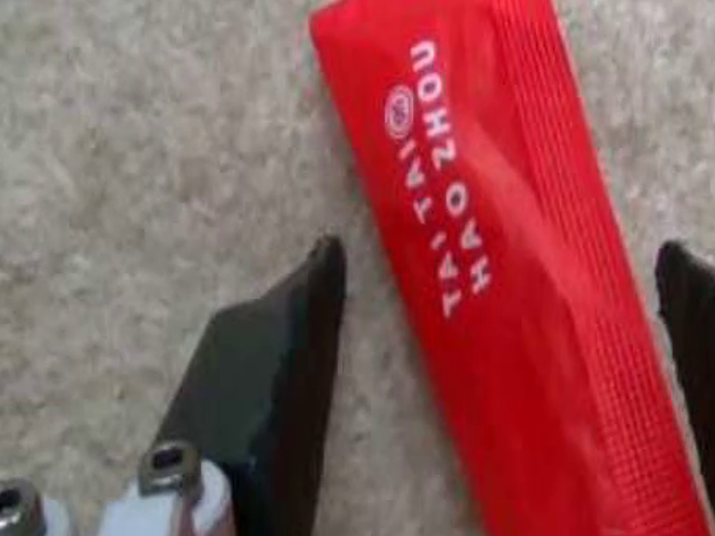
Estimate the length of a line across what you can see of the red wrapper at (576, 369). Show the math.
Actual span ≈ 4.1 cm
Edges: (441, 413), (655, 344)
Span in pixels = sqrt((655 - 441)^2 + (413 - 344)^2) = 225 px
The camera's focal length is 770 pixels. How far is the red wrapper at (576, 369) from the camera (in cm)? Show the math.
Depth = focal length * actual span / span in pixels = 770 * 4.1 / 225 = 14.0 cm
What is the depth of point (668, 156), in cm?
16.9
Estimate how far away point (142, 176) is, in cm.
14.4
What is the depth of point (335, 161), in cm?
15.5
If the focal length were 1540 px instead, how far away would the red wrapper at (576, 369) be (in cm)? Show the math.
Depth = focal length * actual span / span in pixels = 1540 * 4.1 / 225 = 28.1 cm
